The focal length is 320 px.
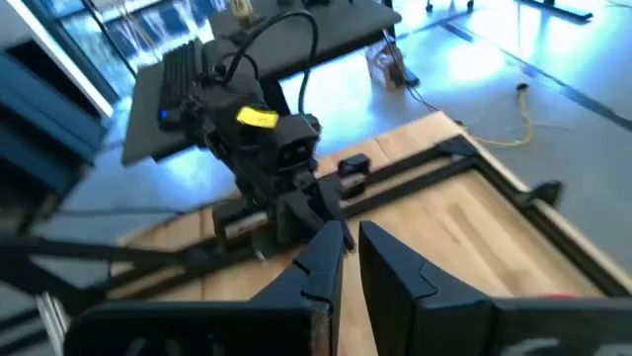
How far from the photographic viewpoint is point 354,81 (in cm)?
254.1

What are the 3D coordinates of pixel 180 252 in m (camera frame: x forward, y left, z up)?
(0.538, 0.239, -0.125)

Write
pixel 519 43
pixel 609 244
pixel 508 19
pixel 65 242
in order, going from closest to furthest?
pixel 65 242 < pixel 609 244 < pixel 519 43 < pixel 508 19

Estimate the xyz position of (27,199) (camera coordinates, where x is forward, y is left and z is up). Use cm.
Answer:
(248.7, 231.2, -16.2)

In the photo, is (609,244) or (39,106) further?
(39,106)

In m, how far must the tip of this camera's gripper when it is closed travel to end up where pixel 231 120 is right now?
0.254

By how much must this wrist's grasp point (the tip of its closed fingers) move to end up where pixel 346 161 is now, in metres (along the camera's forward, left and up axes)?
(0.247, -0.016, 0.037)

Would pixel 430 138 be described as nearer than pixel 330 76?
Yes

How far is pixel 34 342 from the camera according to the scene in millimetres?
559

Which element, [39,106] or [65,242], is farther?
[39,106]

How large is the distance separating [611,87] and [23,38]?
4.312 metres

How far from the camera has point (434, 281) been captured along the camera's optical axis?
2.58 inches

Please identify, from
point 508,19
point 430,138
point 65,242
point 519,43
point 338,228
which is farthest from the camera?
point 508,19

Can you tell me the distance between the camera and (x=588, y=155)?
5.118 ft

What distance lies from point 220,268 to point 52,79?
3377 millimetres

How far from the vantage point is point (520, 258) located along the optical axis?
457mm

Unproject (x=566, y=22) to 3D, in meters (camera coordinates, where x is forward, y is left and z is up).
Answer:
(2.419, -1.859, 1.189)

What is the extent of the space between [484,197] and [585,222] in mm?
1148

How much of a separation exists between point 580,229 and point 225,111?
61.04 inches

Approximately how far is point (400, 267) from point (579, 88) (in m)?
2.442

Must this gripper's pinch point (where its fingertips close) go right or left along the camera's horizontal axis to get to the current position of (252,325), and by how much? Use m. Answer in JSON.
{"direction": "left", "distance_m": 0.018}

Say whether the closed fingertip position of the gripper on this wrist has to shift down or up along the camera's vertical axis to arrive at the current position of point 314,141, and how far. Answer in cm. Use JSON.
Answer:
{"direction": "up", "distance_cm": 5.5}

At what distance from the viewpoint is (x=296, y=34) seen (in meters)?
0.865

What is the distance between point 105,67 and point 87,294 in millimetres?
3437

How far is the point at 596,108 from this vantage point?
1.763 meters

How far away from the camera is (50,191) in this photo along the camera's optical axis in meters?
2.492

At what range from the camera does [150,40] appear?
9.362 ft
